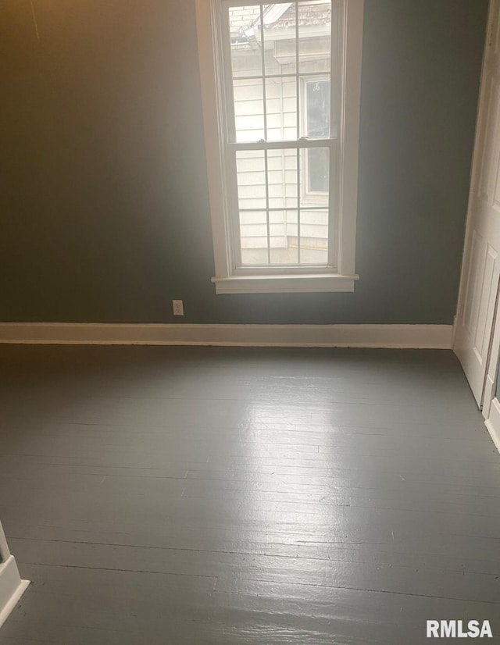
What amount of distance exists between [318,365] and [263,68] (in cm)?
176

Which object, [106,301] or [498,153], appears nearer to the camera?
[498,153]

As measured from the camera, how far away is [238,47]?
2842 millimetres

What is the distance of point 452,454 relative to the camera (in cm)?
223

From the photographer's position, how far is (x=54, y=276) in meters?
3.42

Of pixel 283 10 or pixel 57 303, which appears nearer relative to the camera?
pixel 283 10

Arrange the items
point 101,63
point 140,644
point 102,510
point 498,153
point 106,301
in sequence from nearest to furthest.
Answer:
1. point 140,644
2. point 102,510
3. point 498,153
4. point 101,63
5. point 106,301

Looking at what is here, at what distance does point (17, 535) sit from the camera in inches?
75.2

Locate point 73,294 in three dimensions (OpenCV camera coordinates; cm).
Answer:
(-122, -19, 345)

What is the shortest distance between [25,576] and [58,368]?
163 cm

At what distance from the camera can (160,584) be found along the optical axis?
169cm

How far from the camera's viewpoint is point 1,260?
344 centimetres

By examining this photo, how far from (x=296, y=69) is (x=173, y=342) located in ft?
6.10

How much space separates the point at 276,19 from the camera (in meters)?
2.77

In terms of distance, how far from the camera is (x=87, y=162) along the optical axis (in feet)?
10.2

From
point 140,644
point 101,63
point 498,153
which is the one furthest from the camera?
point 101,63

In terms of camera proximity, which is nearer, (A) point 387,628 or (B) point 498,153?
(A) point 387,628

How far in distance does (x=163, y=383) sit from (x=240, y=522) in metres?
1.21

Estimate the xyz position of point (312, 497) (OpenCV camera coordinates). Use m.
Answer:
(0.25, 0.71, 2.02)

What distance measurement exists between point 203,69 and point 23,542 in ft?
8.16

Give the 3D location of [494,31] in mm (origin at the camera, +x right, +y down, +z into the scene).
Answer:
(1192, -1417, 2441)

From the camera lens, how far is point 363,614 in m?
1.54

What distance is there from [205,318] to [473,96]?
6.63ft
